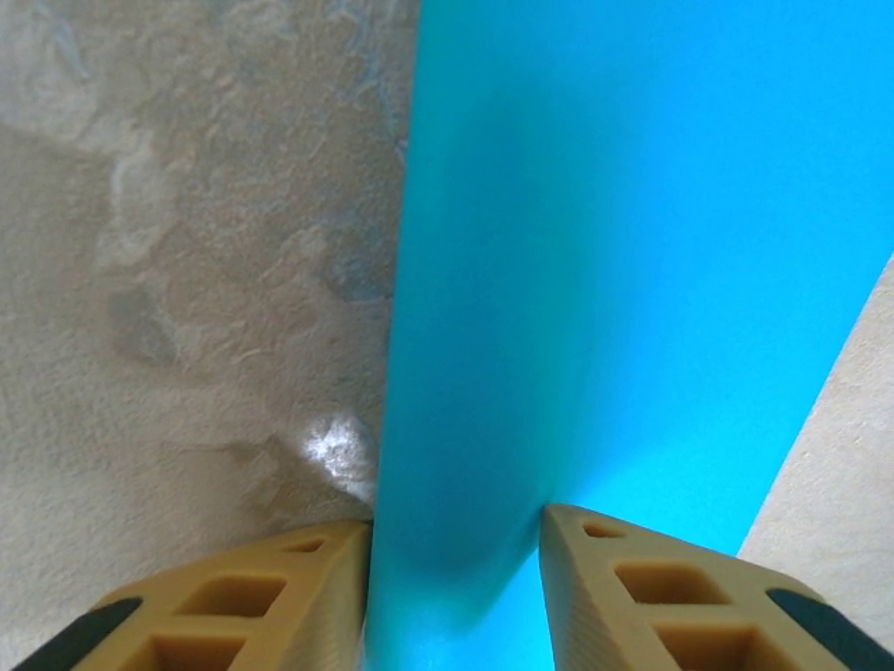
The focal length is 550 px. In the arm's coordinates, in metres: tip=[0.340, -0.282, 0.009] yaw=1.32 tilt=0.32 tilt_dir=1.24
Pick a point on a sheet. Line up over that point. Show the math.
Sheet: at (616, 280)
Spot straight below the gripper: (446, 530)
Gap right in the image ≈ 0.024 m
Gap up in the image ≈ 0.044 m
Image right, in the arm's axes = (cos(yaw), sin(yaw)) = (cos(1.32), sin(1.32)) = (0.248, 0.969)
Image up, in the arm's axes = (-sin(yaw), cos(yaw)) = (-0.969, 0.248)
Move = gap right · image right + gap up · image up = 0.024 · (0.248, 0.969) + 0.044 · (-0.969, 0.248) = (-0.037, 0.034) m
Goal = tip + move = (0.340, -0.282) + (-0.037, 0.034) = (0.303, -0.248) m
Distance to move = √((-0.037)² + 0.034²) = 0.050 m
Lined up before moving (within 0.02 m)? 0.050 ≥ 0.02, so no
